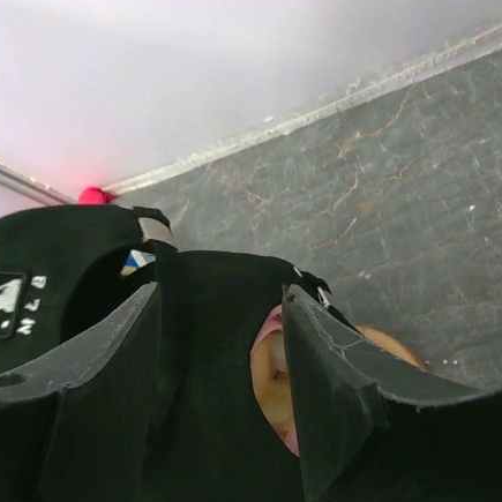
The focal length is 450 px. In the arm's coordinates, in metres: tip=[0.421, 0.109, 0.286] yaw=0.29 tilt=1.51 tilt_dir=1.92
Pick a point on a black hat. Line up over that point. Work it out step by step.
Black hat: pixel (32, 277)
Spot straight below the gripper: (476, 431)
Error right in the picture: about -0.102 m
Error up in the picture: about 0.039 m
Picture right, in the arm's axes = (cos(yaw), sin(yaw)) = (cos(0.29), sin(0.29)) = (0.958, 0.286)
Picture up, in the arm's axes = (-sin(yaw), cos(yaw)) = (-0.286, 0.958)
Move = error right * picture right + error up * picture up = -0.102 * (0.958, 0.286) + 0.039 * (-0.286, 0.958) = (-0.109, 0.008) m
Target = tip + move = (0.421, 0.109) + (-0.109, 0.008) = (0.312, 0.117) m
Distance to move = sqrt((-0.109)^2 + 0.008^2) = 0.109 m
Lined up before moving (within 0.02 m)? 0.109 >= 0.02, so no
